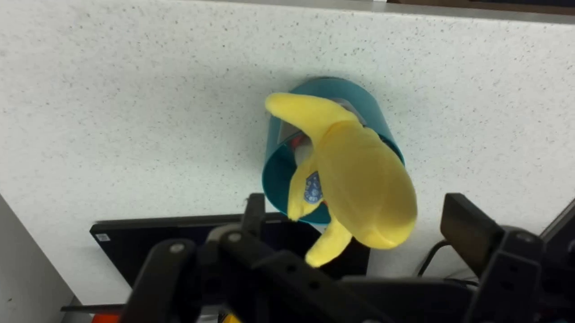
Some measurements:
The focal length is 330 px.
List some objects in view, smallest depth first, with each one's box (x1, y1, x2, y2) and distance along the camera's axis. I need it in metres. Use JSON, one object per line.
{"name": "yellow plush toy", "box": [265, 93, 417, 266], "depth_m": 0.171}
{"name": "teal cup", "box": [262, 78, 404, 225], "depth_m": 0.286}
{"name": "black flat panel", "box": [90, 213, 370, 286], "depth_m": 0.437}

